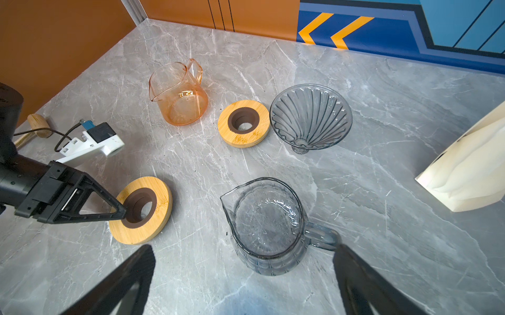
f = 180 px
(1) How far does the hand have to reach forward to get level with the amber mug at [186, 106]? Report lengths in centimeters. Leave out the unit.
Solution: 34.9
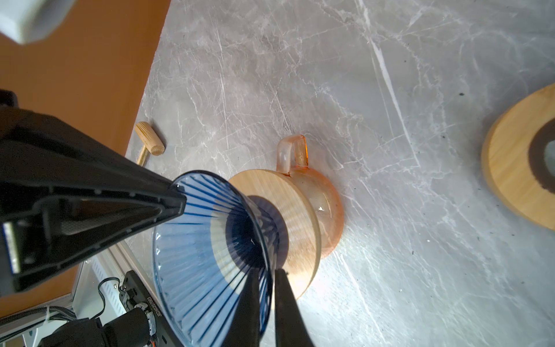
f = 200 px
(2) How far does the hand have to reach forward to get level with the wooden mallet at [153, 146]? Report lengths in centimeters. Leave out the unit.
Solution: 27.7
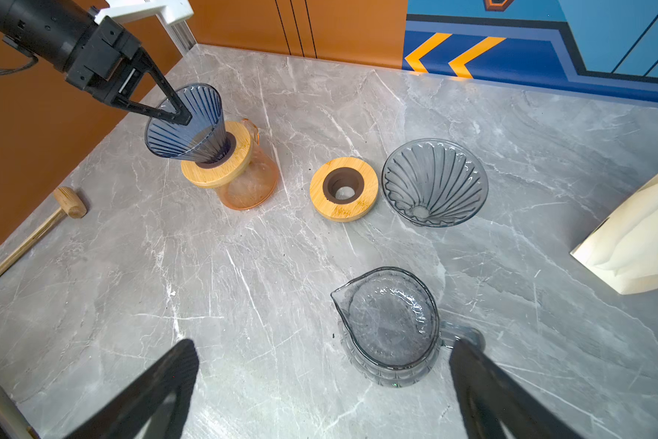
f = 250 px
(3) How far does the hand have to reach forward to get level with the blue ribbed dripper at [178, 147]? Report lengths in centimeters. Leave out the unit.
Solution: 25.1
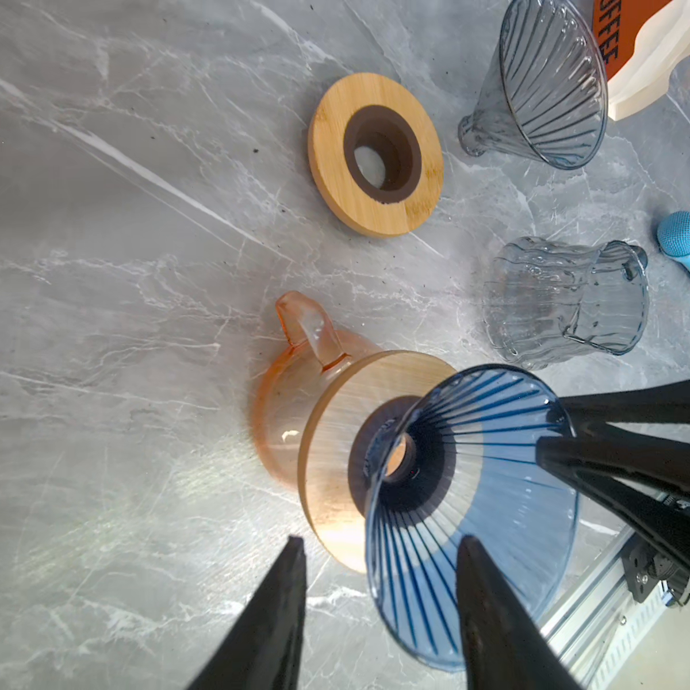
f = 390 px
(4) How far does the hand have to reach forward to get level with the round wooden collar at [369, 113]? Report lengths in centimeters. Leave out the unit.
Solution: 22.9
